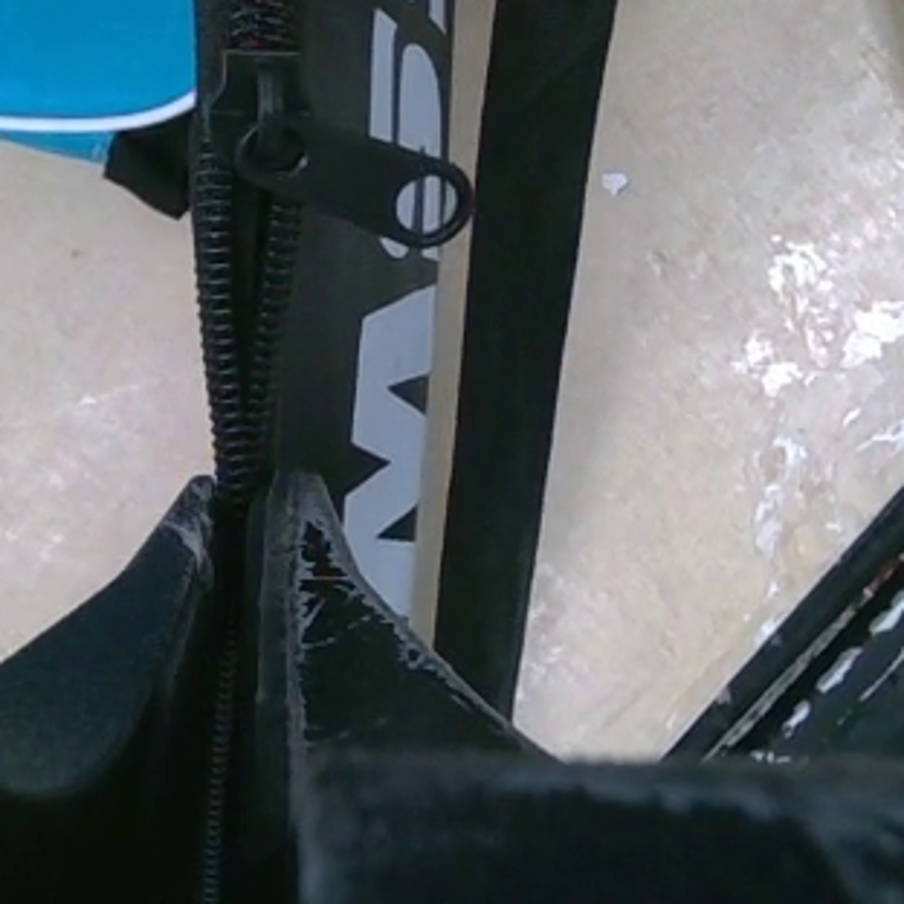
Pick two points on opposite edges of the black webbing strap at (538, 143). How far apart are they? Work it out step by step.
Real size ≈ 2.6 cm
Edges: (479, 139), (589, 148)
Size in pixels = sqrt((589 - 479)^2 + (148 - 139)^2) = 110 px
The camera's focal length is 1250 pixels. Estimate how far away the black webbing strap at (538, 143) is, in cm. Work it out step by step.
Distance from the camera = focal length * real size / size in pixels = 1250 * 2.6 / 110 = 29.5 cm
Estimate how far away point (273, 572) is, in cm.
11.1
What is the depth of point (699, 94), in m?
0.283
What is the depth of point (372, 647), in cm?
9.3
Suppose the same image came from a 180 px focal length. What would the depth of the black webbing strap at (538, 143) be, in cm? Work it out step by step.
Distance from the camera = focal length * real size / size in pixels = 180 * 2.6 / 110 = 4.3 cm
